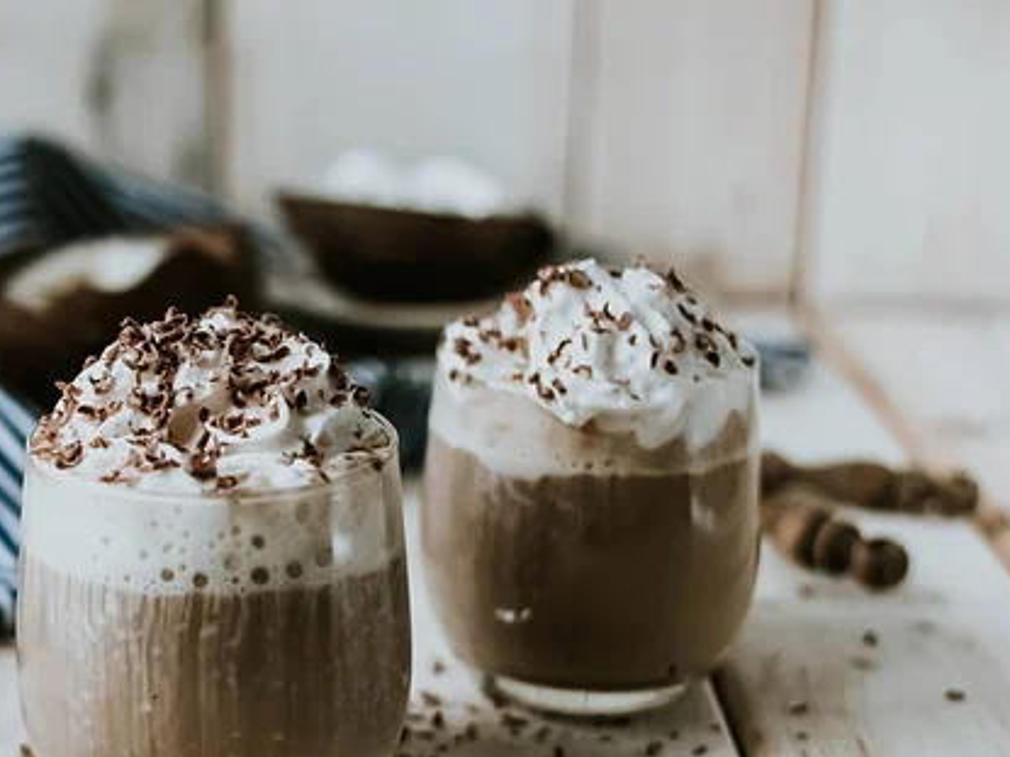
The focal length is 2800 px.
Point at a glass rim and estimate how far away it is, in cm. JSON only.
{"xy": [234, 497], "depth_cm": 62.3}
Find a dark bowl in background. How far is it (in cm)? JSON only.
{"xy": [414, 249], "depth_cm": 109.0}
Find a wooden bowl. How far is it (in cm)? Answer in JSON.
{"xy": [93, 310], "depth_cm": 93.9}
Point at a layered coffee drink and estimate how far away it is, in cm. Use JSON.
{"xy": [212, 590], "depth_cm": 62.6}
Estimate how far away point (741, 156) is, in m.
1.256
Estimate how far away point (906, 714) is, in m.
0.745
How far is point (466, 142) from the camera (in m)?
1.259
